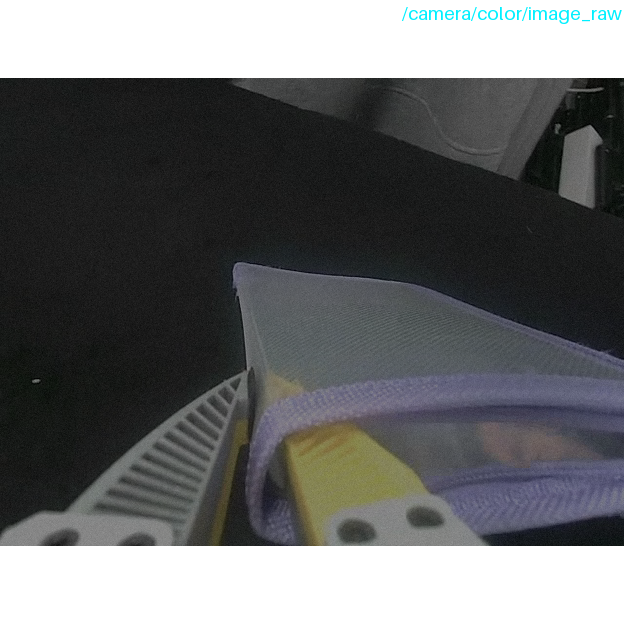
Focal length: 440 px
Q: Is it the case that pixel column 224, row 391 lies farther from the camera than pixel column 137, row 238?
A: no
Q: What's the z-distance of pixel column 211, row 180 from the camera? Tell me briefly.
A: Estimated at 29.9 centimetres.
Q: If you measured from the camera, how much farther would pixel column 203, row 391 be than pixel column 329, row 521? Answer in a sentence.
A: The gap is 19.9 centimetres.
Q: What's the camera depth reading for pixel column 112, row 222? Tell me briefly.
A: Depth: 29.4 centimetres.
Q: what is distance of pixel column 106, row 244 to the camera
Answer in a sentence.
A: I'd say 29.0 centimetres.
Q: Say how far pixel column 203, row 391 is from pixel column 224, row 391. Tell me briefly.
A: Straight line: 16.2 centimetres.
